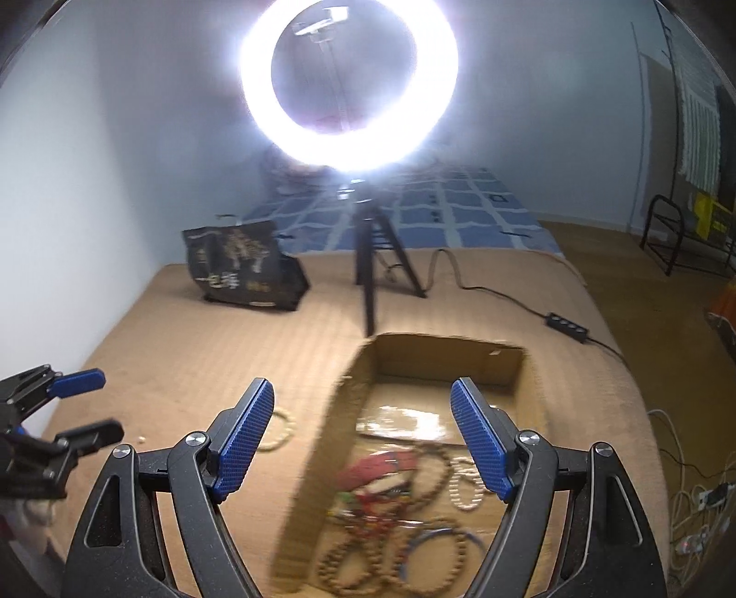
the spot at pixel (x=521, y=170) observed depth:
127.7 cm
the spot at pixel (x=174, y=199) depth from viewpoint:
64.7 cm
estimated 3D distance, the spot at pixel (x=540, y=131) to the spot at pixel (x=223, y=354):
172.4 cm
